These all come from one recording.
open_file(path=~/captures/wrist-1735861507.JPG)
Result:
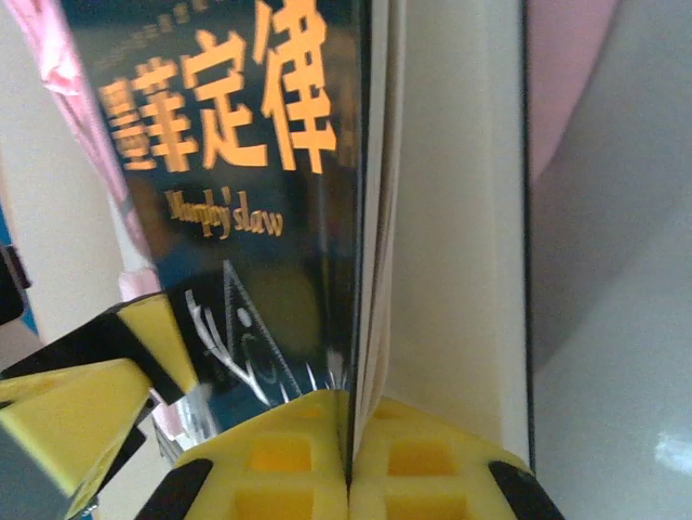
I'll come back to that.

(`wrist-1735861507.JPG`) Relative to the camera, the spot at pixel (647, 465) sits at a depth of 10.9cm.
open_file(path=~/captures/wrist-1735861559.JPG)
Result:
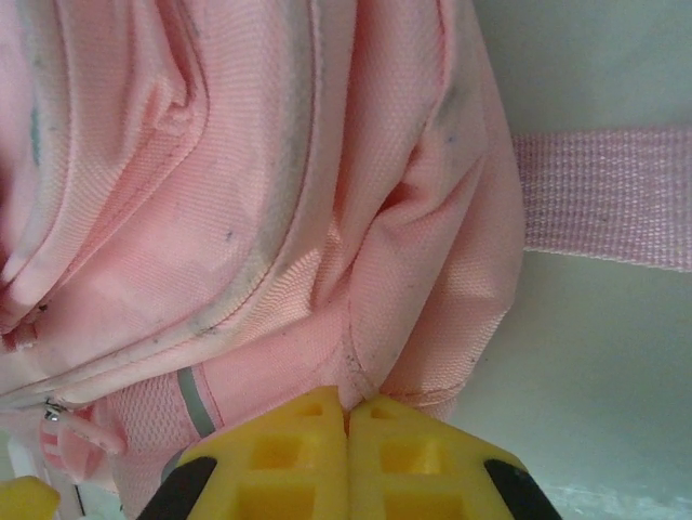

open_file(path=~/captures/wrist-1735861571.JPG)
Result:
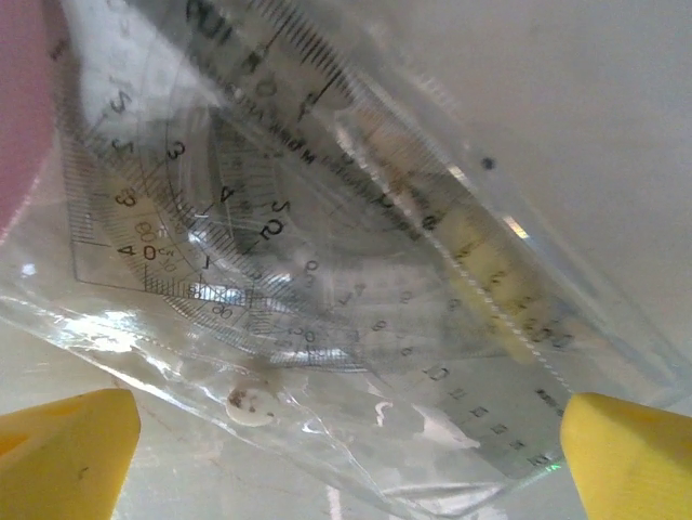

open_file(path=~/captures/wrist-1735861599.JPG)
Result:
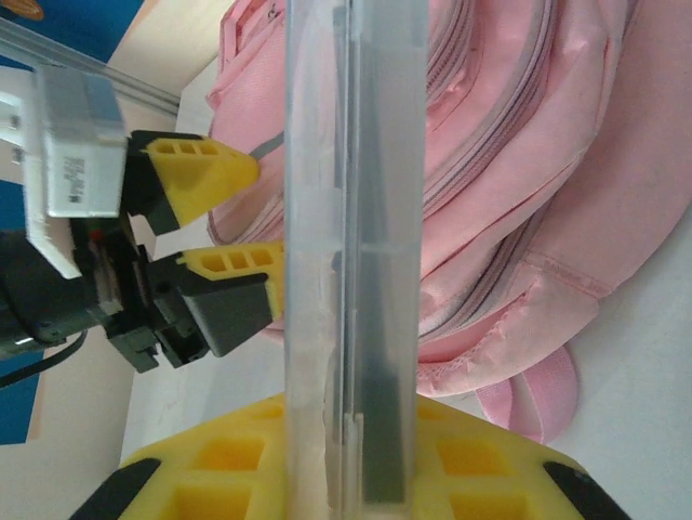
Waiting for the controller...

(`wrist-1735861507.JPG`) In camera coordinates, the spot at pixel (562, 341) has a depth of 12.0cm.
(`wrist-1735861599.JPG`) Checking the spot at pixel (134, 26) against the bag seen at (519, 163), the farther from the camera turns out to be the spot at pixel (134, 26).
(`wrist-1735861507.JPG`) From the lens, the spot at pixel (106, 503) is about 72.3cm away.
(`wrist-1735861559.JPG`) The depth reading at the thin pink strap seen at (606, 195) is 8.4cm.
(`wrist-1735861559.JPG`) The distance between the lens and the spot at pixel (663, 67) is 7.6cm.
